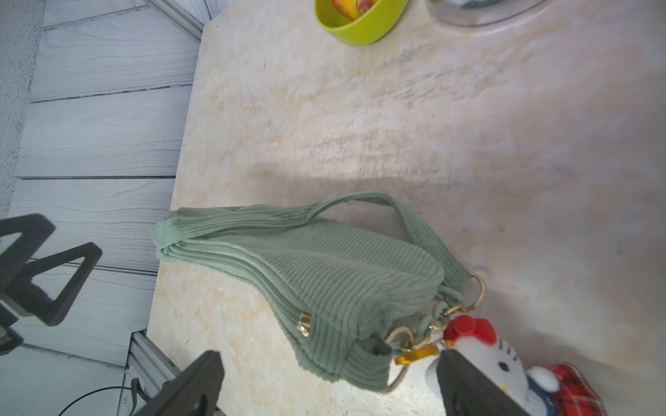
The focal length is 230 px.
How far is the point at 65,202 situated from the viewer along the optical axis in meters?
0.473

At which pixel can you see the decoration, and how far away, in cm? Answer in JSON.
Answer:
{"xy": [486, 356], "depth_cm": 14.3}

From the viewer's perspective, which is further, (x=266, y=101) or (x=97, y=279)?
(x=97, y=279)

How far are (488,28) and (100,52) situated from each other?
0.649 meters

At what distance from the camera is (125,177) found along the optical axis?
508mm

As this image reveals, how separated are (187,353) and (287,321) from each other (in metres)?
0.392

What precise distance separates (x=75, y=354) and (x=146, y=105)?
53.1cm

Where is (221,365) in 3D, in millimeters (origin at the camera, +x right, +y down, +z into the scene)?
(-42, 53, 90)

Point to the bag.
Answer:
(324, 266)

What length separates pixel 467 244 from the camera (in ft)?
0.630

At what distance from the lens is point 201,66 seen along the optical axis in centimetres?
53.5

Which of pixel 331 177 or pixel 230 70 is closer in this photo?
pixel 331 177

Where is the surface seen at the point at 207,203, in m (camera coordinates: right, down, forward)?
(-0.231, -0.027, 0.439)

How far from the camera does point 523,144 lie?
0.180m

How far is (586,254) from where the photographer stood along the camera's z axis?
153 mm

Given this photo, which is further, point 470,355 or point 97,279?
point 97,279

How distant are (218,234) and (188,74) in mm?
550

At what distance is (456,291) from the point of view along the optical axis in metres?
0.181

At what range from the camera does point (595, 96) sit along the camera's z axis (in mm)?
161
